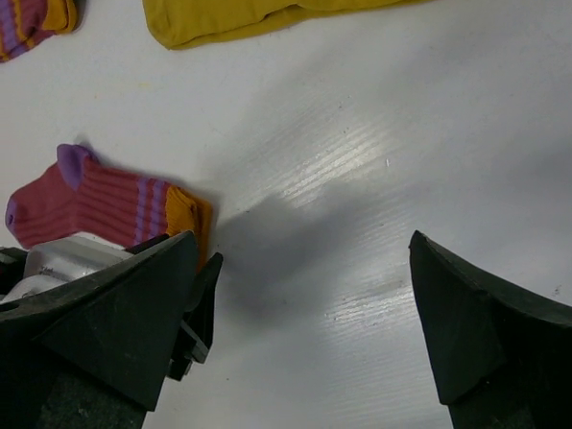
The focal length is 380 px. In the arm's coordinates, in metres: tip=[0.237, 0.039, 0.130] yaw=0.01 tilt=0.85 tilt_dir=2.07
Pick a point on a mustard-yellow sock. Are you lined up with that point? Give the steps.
Mustard-yellow sock: pixel (195, 7)
Spot straight below the gripper: (394, 199)
Offset right in the picture ≈ -0.162 m
Offset up in the picture ≈ 0.144 m
Picture right, in the arm's axes = (cos(yaw), sin(yaw)) = (cos(0.01), sin(0.01)) = (1.000, 0.010)
Picture up, in the arm's axes = (-sin(yaw), cos(yaw)) = (-0.010, 1.000)
Move = offset right × picture right + offset up × picture up = -0.162 × (1.000, 0.010) + 0.144 × (-0.010, 1.000) = (-0.163, 0.142) m
Goal = tip + move = (0.237, 0.039) + (-0.163, 0.142) = (0.074, 0.181) m
Length of the move = √((-0.163)² + 0.142²) = 0.216 m
Lined up (within 0.02 m)? 0.216 ≥ 0.02, so no
